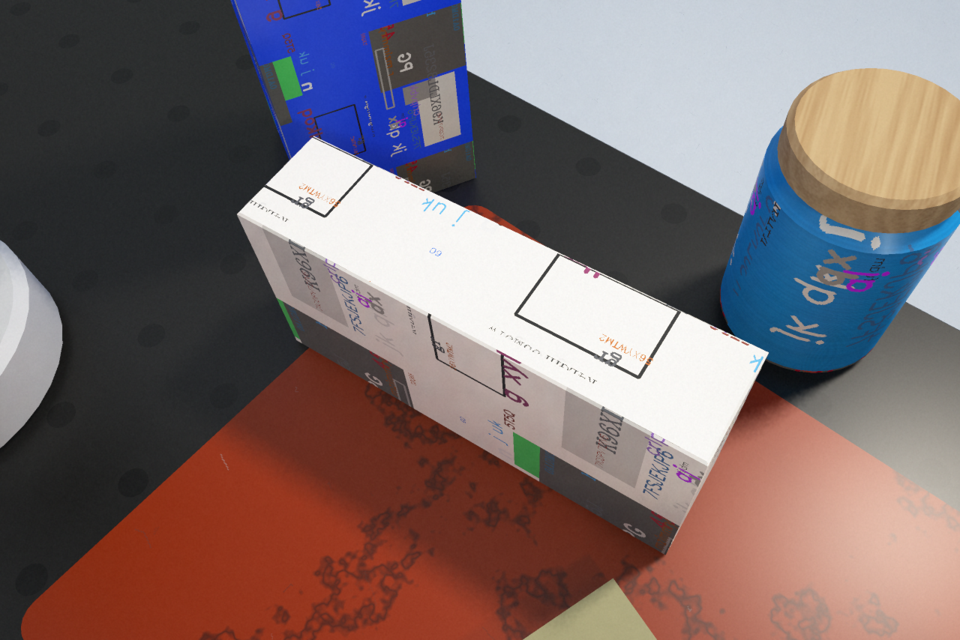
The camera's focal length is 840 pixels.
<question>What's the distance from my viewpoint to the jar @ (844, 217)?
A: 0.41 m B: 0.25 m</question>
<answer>B</answer>
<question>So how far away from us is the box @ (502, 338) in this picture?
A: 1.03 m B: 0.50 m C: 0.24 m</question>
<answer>C</answer>
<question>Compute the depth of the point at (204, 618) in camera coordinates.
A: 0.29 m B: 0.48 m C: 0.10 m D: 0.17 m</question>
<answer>A</answer>
